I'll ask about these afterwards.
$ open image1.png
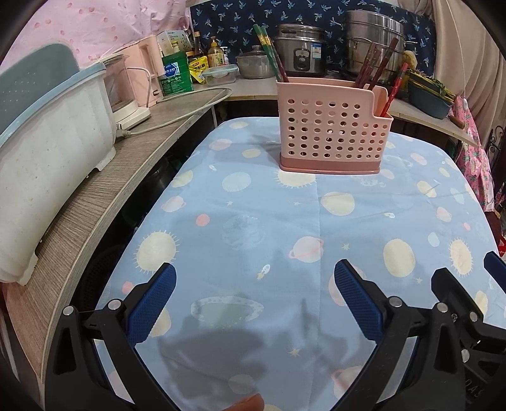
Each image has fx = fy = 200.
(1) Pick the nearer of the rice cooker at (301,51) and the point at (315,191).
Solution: the point at (315,191)
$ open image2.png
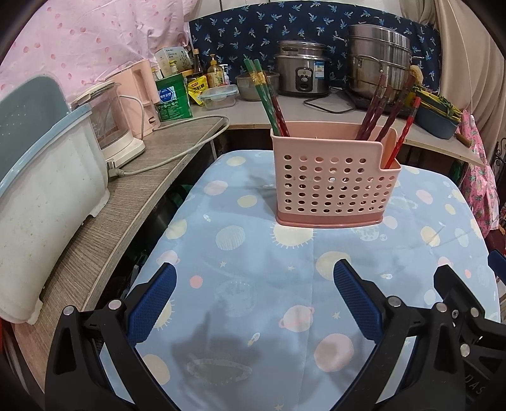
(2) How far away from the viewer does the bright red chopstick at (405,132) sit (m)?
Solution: 0.208 meters
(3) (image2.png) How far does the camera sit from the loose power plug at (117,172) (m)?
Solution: 0.343 meters
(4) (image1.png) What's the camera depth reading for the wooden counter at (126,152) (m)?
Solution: 0.307 meters
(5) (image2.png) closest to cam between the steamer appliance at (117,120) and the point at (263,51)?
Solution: the steamer appliance at (117,120)
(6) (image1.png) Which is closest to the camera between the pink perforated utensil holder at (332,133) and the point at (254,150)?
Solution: the pink perforated utensil holder at (332,133)
